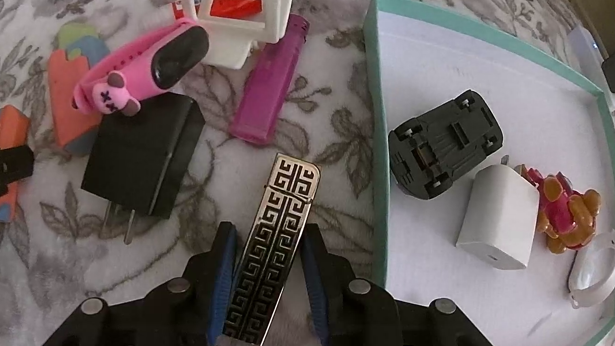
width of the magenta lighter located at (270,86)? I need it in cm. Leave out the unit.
2.1
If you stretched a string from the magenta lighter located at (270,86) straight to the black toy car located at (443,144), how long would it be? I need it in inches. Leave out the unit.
3.4
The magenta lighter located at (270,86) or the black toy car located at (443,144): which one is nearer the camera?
black toy car
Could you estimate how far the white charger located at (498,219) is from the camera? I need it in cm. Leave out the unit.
9.8
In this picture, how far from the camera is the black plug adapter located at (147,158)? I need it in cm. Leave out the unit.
10.8
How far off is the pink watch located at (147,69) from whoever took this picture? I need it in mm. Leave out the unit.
98
